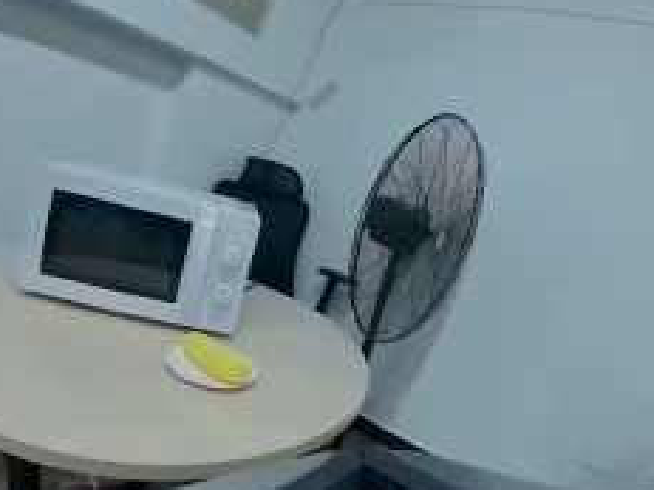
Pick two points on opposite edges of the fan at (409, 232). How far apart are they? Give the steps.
Actual span ≈ 37.9 cm
Edges: (363, 206), (461, 263)
Span in pixels = √((461 - 363)² + (263 - 206)²) = 113 px
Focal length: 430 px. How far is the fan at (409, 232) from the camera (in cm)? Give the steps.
Depth = focal length × actual span / span in pixels = 430 × 37.9 / 113 = 144.2 cm
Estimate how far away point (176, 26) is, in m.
1.500
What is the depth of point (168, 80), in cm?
167.7
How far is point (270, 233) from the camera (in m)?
2.058
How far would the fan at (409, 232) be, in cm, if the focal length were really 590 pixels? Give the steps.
Depth = focal length × actual span / span in pixels = 590 × 37.9 / 113 = 197.9 cm
